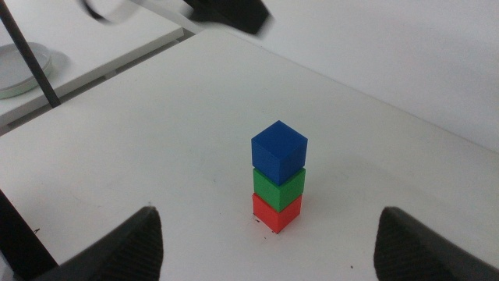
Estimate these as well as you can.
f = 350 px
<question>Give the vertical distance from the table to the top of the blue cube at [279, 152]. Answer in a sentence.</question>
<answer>It reaches 15.5 centimetres.</answer>
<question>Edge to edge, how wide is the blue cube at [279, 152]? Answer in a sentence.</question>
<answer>It's about 6.9 centimetres across.</answer>
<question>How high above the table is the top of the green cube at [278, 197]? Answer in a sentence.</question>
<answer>It reaches 10.1 centimetres.</answer>
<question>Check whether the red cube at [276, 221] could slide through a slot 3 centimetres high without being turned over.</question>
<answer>no</answer>
